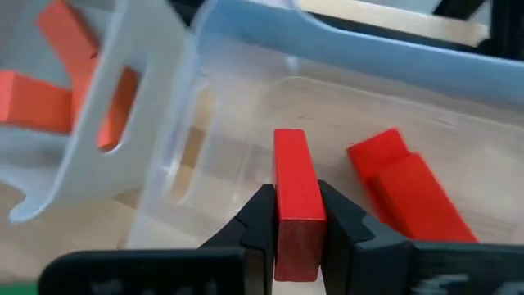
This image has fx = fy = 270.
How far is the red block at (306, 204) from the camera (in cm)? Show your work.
Physical span ≈ 1.5 cm
Edge pixels: (277, 204), (324, 204)
Span in pixels = 324 − 277 = 47 px
Distance from the camera = focal length × physical span ÷ span in pixels = 270 × 1.5 ÷ 47 = 8.6 cm
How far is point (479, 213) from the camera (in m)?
0.151
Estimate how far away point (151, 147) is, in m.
0.172
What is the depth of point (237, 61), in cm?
18.9
